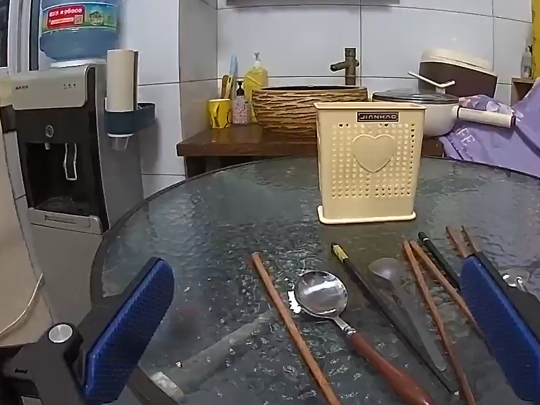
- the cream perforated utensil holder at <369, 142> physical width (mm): 134
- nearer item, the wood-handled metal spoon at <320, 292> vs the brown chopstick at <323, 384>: brown chopstick
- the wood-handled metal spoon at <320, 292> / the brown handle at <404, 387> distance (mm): 118
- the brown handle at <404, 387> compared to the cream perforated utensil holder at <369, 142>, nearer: brown handle
